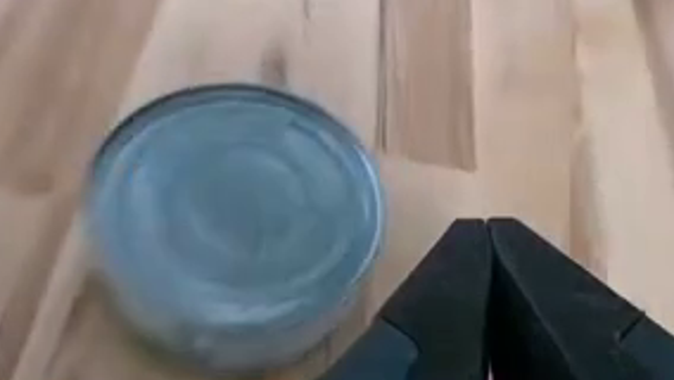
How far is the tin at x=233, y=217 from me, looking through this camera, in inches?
8.7 inches.
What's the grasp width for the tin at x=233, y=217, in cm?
8.3 centimeters.
